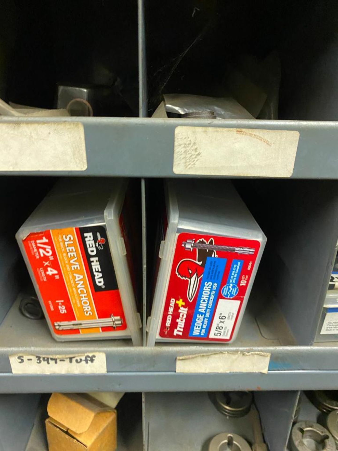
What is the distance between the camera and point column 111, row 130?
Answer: approximately 13.5 in
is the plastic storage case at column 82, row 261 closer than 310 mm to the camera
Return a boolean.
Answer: false
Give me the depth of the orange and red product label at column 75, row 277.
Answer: approximately 16.4 in
